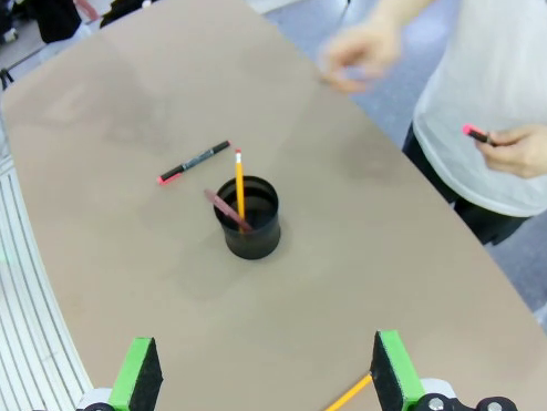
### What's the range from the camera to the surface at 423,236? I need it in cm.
It's roughly 57.9 cm from the lens.

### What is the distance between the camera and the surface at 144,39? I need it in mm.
Roughly 815 mm.

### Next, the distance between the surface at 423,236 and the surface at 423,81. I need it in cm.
It comes to 168.8 cm.

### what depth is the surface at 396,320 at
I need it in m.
I'd say 0.525 m.

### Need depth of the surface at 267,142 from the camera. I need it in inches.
I'd estimate 26.2 in.

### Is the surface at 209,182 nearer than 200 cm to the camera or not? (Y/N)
Y.

